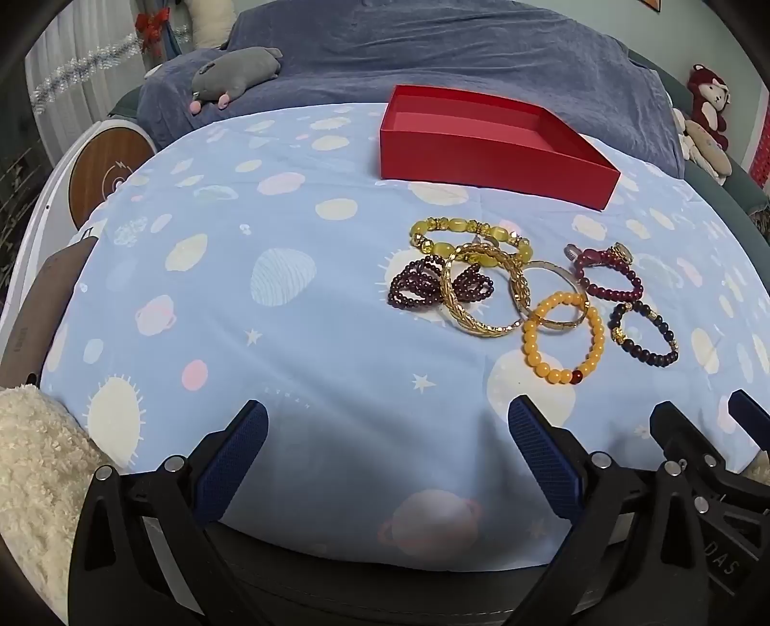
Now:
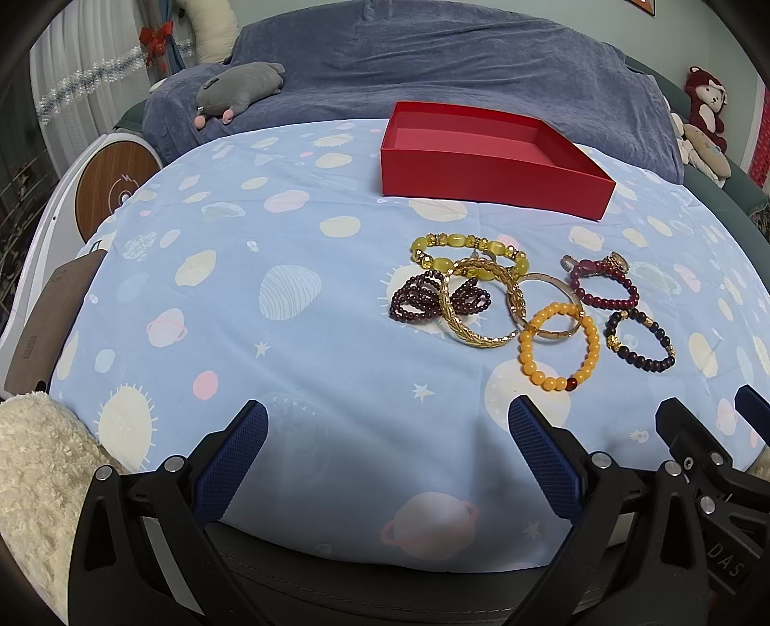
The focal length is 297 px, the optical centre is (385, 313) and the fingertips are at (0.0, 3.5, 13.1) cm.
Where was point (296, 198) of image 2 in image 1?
[291, 180]
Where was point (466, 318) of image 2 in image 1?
[468, 305]
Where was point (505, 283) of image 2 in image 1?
[508, 270]
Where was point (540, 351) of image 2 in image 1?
[545, 341]
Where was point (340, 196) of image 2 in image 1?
[336, 179]
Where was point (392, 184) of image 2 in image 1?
[391, 167]
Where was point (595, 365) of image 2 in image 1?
[600, 357]
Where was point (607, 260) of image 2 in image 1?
[611, 250]
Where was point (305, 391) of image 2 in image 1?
[298, 382]
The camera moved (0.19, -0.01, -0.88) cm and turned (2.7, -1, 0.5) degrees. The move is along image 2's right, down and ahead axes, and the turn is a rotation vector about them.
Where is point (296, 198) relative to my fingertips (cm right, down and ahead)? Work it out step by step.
In image 1: (291, 180)
Lens distortion: too large to triangulate
Depth by eye ≈ 27.3 cm
Right of the camera ≈ -8.9 cm
Down from the camera ≈ -11.5 cm
From the fingertips = (right, down, depth) − fingertips = (-8.9, -11.5, 27.3) − (0.0, 3.5, 13.1) = (-8.9, -15.0, 14.2) cm
Between the fingers? no
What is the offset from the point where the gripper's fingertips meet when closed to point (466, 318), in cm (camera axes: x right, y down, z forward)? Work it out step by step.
In image 1: (468, 305)
Lens distortion: small
Corrected for the turn = (468, 305) rotated by (-2.7, 1, -0.5) degrees = (474, 318)
Disparity in x = 474 − 466 = 8 px, too small to triangulate
Depth by eye ≈ 17.6 cm
Right of the camera = (x − centre x) × depth / focal length = (466 − 385) × 17.6 / 297 = 4.8 cm
Down from the camera = (y − centre y) × depth / focal length = (318 − 313) × 17.6 / 297 = 0.3 cm
From the fingertips = (right, down, depth) − fingertips = (4.8, 0.3, 17.6) − (0.0, 3.5, 13.1) = (4.8, -3.2, 4.5) cm
Between the fingers? no
